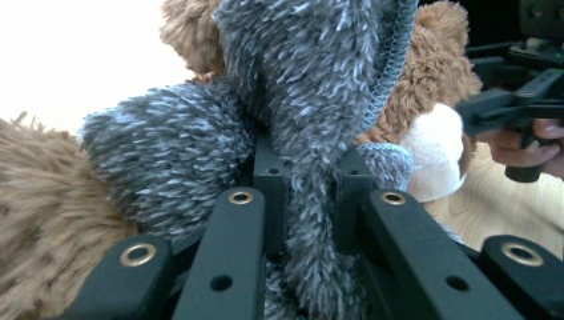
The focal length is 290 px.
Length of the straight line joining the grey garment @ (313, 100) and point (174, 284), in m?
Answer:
0.061 m.
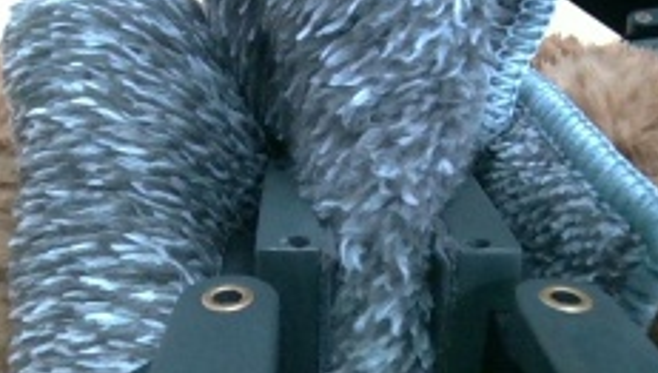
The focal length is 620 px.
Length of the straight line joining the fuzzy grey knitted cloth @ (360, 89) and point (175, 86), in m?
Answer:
0.033 m.
